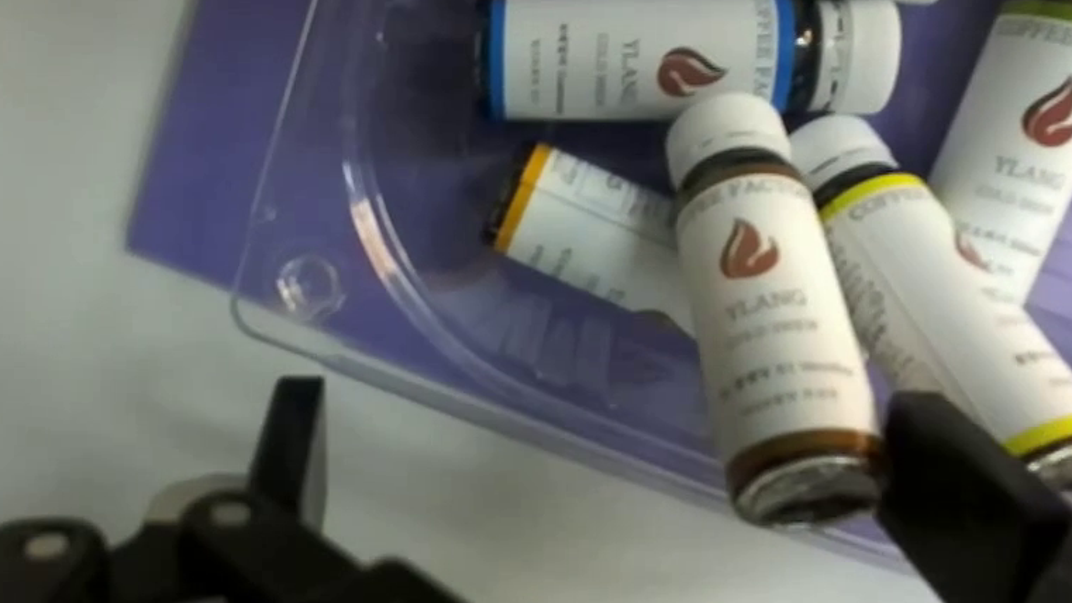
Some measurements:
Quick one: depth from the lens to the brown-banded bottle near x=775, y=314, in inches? About 6.5 in.
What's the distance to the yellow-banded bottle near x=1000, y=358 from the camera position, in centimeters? About 16.1 cm.
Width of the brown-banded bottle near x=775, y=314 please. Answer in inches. About 0.9 in.
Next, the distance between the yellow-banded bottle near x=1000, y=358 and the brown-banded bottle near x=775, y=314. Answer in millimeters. About 35 mm.
